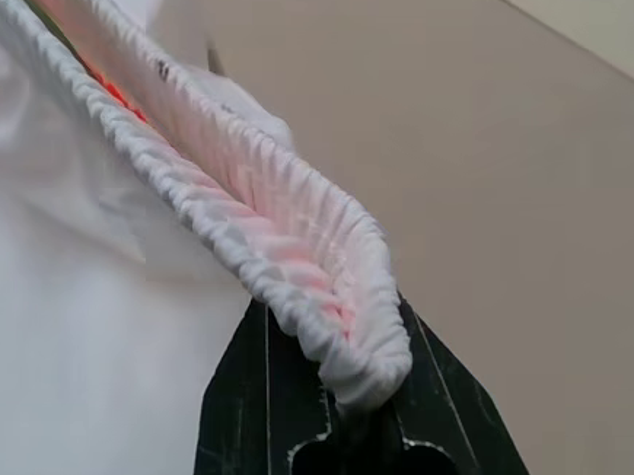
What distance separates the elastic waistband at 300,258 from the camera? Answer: About 77 mm
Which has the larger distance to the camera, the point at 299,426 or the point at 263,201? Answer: The point at 263,201
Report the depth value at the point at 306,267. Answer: About 75 mm
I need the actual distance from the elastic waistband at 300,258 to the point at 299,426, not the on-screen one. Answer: About 25 mm
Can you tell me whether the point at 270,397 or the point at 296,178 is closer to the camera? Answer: The point at 270,397
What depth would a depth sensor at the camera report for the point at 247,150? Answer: About 91 mm
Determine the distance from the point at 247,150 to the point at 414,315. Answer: About 38 mm
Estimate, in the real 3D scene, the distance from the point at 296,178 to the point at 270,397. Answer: About 35 mm
